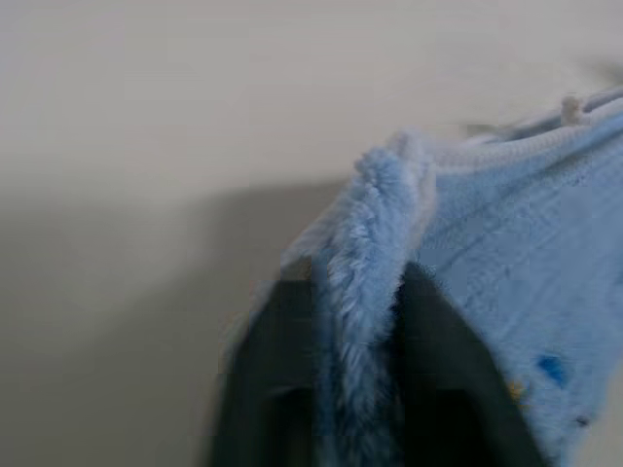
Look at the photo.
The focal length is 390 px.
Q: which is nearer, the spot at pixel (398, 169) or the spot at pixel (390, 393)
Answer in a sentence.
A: From the camera's viewpoint, the closer of the spot at pixel (398, 169) and the spot at pixel (390, 393) is the spot at pixel (390, 393).
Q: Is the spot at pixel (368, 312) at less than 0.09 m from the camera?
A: Yes
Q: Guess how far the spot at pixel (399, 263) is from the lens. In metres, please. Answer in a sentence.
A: Measured from the camera, the spot at pixel (399, 263) is 0.077 m away.
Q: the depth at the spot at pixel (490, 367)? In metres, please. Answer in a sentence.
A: The spot at pixel (490, 367) sits 0.063 m from the camera.
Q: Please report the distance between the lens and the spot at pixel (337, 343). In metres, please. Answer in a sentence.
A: The spot at pixel (337, 343) lies at roughly 0.070 m from the camera.
